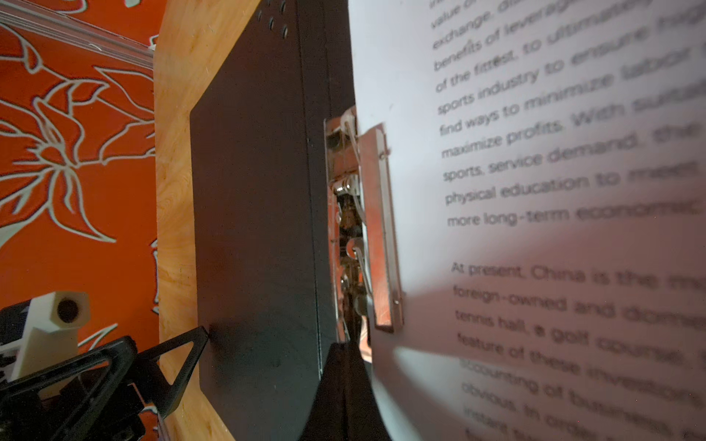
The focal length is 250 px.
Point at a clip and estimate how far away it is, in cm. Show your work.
Position in the image: (377, 229)
Opposite edges: (350, 108), (367, 303)
Size in the image = √((367 - 350)² + (303 - 108)²) = 196 px
True size ≈ 7.6 cm
Depth = focal length × true size / size in the image = 250 × 7.6 / 196 = 9.7 cm
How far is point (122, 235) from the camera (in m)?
0.533
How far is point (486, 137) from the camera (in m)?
0.068
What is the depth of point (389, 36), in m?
0.091
